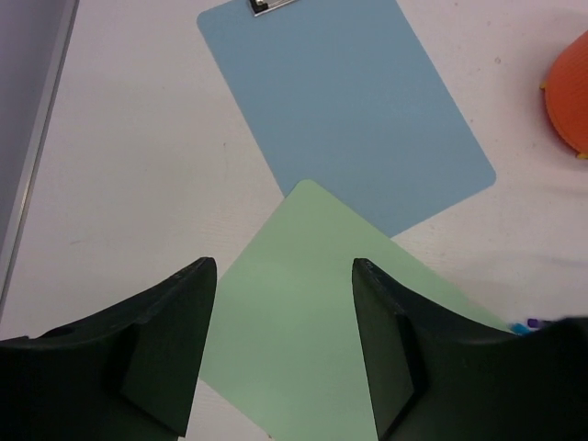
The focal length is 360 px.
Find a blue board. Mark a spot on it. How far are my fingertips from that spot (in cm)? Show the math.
Where the fingertips would meet: at (282, 264), depth ≈ 14.9 cm
Blue board: at (347, 107), depth ≈ 38.5 cm
Ahead = object depth - fingertip depth = 38.5 - 14.9 = 23.6 cm
Right of the fingertips ≈ 6.1 cm
Down from the fingertips ≈ -14.2 cm
Straight-line distance = √(ahead² + right² + down²) = √(23.6² + 6.1² + (-14.2)²) = 28.2 cm
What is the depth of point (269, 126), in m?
0.377
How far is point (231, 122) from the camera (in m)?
0.375
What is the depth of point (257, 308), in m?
0.351
